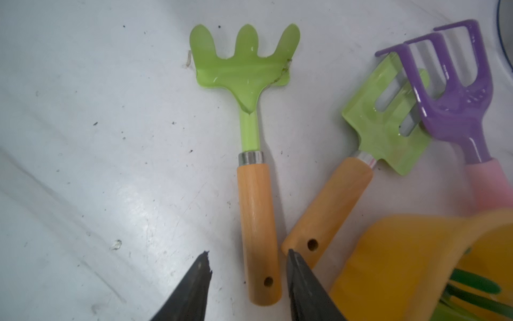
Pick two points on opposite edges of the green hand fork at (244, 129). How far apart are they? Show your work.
True size ≈ 15.8 cm
Edge pixels: (244, 25), (244, 271)
Size in pixels = 271 - 25 = 246 px
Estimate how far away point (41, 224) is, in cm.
11.8
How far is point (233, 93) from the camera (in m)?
0.135
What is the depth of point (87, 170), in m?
0.124
